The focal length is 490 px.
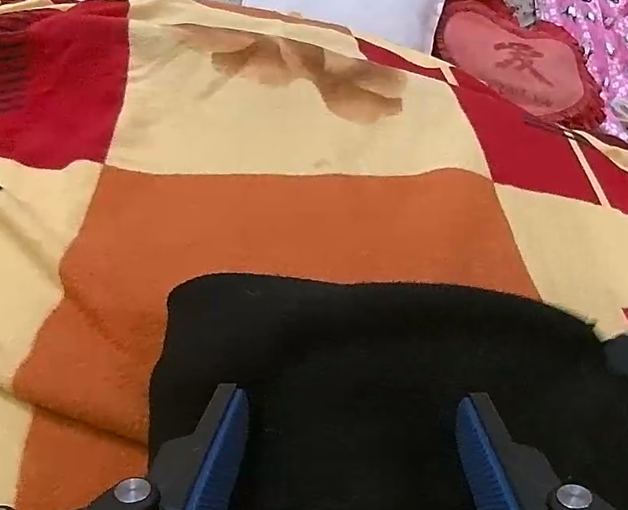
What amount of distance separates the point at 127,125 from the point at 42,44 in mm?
118

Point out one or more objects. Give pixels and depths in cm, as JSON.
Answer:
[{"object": "black pants", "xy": [381, 402], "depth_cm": 13.3}]

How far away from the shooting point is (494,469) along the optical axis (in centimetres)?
8.4

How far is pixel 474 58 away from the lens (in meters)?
0.89

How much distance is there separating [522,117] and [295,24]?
0.847ft

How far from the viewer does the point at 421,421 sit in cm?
13.0

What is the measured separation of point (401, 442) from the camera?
12.3cm

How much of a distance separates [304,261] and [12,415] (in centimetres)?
14.8

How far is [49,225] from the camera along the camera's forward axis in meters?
0.21

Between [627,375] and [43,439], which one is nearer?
[43,439]

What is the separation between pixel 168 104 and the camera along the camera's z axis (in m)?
0.29

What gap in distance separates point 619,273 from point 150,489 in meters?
0.35

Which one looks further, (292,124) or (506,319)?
(292,124)

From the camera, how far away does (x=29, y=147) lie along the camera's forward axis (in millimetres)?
254

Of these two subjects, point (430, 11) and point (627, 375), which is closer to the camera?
point (627, 375)

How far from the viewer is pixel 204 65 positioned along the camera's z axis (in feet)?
1.01

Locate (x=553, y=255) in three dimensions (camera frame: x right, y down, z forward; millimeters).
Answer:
(158, -1, 294)

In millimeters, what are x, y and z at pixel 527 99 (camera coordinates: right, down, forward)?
(420, -318, 869)
